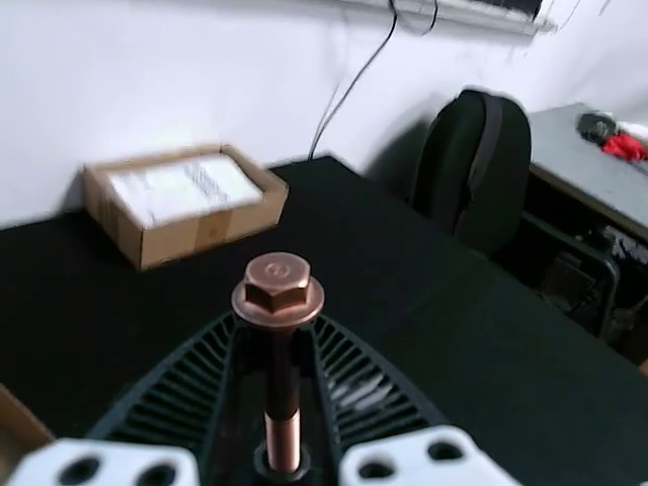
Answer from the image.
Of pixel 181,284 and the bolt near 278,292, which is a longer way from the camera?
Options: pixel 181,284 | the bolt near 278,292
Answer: pixel 181,284
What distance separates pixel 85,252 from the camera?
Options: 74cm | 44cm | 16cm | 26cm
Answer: 44cm
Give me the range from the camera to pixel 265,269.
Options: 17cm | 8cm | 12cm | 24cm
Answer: 12cm
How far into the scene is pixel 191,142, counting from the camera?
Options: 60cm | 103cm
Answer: 60cm
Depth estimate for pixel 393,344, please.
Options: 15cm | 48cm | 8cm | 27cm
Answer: 48cm
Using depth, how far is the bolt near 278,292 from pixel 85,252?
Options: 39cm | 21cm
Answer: 39cm
